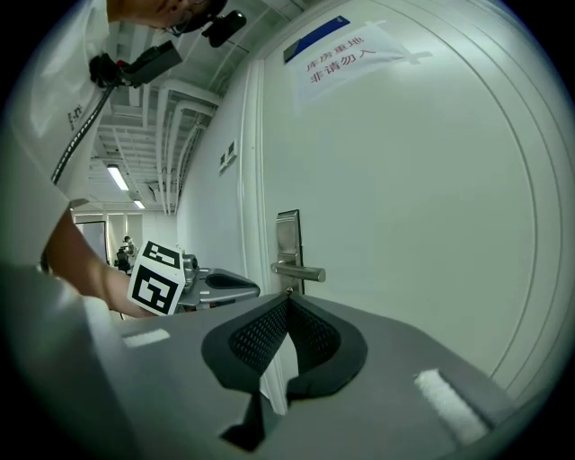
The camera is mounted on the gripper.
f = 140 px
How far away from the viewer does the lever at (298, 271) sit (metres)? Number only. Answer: 0.232
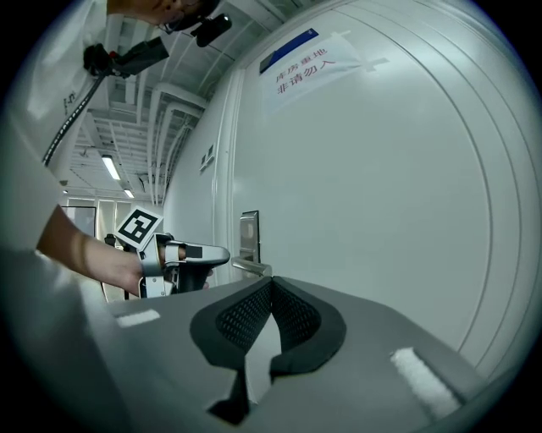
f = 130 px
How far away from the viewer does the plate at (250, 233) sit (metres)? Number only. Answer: 0.332
